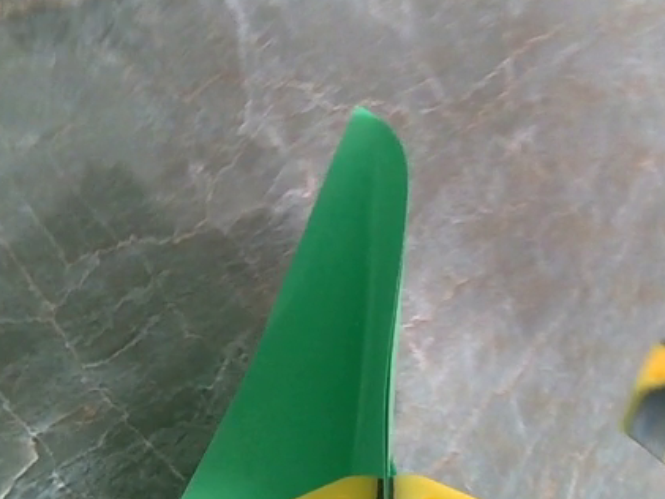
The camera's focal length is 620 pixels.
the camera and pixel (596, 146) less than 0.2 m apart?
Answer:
No
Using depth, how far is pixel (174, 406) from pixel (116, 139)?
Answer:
Approx. 0.058 m
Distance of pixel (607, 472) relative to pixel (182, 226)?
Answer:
Approx. 0.309 m
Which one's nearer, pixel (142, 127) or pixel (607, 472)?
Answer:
Pixel (142, 127)
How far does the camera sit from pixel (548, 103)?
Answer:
Approx. 0.277 m
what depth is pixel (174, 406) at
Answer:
Approx. 0.138 m
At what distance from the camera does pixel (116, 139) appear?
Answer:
Approx. 0.129 m
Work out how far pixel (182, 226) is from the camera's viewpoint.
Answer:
Approx. 0.140 m
